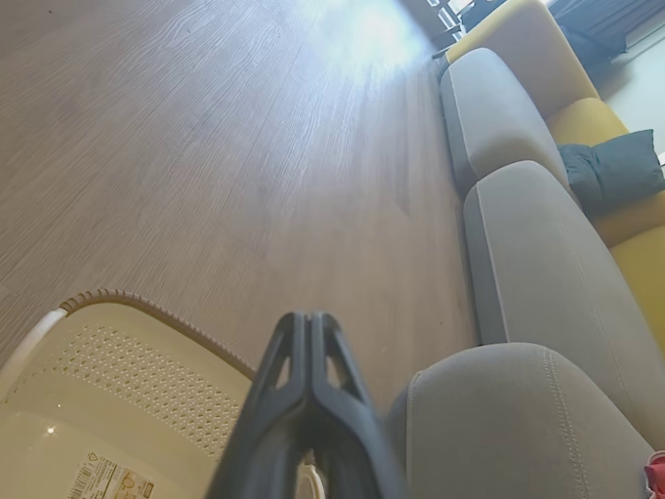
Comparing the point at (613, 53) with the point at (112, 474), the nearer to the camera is the point at (112, 474).
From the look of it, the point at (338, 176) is 1.22 metres from the camera.
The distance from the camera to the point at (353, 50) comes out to 1.85 metres.
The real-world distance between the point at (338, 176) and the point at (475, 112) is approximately 1.15 metres.
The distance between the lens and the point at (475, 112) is 2.11 metres.
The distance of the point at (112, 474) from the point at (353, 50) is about 1.73 metres.
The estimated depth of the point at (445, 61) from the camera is 2.76 metres.
